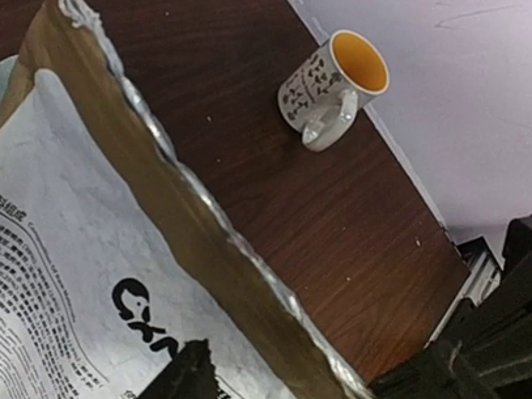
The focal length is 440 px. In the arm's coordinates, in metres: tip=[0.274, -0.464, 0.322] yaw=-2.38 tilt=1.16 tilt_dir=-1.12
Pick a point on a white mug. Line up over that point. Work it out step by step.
White mug: pixel (343, 76)
Where the gripper would land: (232, 374)
Error right in the picture ~ 0.156 m
Error up in the picture ~ 0.317 m
Picture right, in the arm's axes = (cos(yaw), sin(yaw)) = (cos(-2.38), sin(-2.38)) = (-0.724, -0.690)
Picture up, in the arm's axes = (-sin(yaw), cos(yaw)) = (0.690, -0.724)
Move = error right * picture right + error up * picture up = 0.156 * (-0.724, -0.690) + 0.317 * (0.690, -0.724) = (0.106, -0.337) m
Target = tip + move = (0.274, -0.464) + (0.106, -0.337) = (0.380, -0.801) m
Distance to move = sqrt(0.106**2 + (-0.337)**2) = 0.353 m
Lined up before the move (within 0.02 m)? 0.353 >= 0.02, so no
